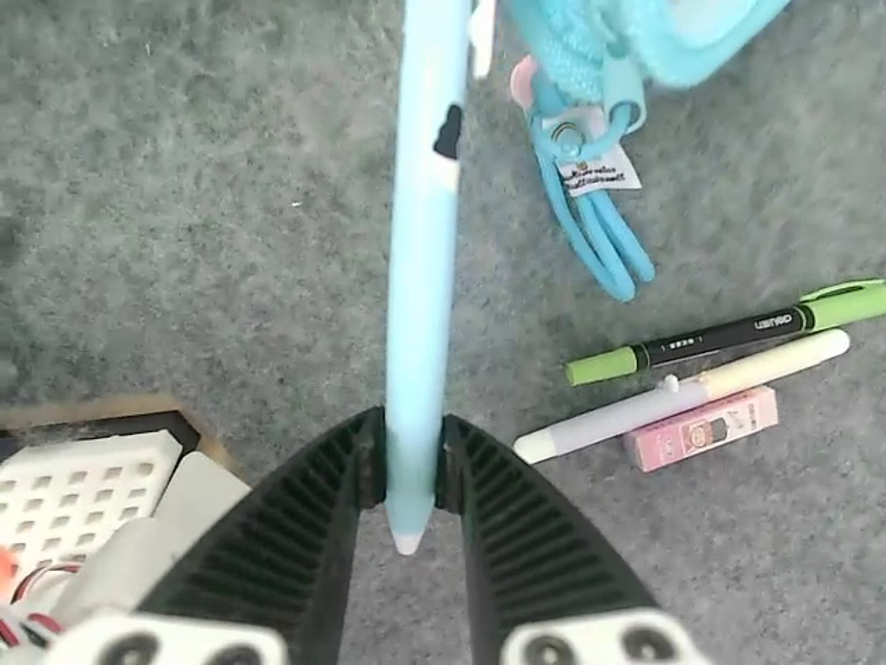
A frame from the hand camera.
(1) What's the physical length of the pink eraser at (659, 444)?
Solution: 6.2 cm
